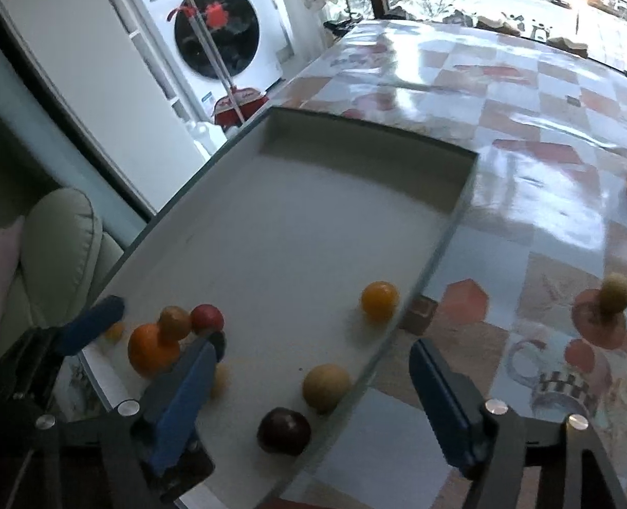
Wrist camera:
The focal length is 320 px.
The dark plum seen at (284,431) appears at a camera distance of 14.2 centimeters.
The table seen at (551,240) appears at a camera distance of 18.3 centimeters.
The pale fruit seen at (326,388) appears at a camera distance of 15.0 centimeters.
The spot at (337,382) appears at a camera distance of 15.1 centimeters.
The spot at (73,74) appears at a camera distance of 53.2 centimeters.
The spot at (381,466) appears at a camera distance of 14.1 centimeters.
